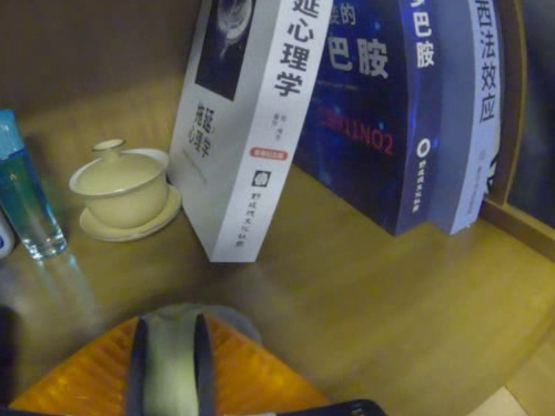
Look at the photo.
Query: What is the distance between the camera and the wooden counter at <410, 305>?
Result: 19.7 cm
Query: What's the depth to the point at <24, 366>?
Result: 15.7 cm
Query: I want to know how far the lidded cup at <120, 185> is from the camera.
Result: 22.8 cm
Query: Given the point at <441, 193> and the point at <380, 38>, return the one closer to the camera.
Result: the point at <380, 38>
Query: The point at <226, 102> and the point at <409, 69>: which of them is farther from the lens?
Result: the point at <226, 102>
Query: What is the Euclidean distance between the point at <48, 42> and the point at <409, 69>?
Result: 28.3 cm
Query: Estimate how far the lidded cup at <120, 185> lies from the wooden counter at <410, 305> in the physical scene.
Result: 20.5 cm
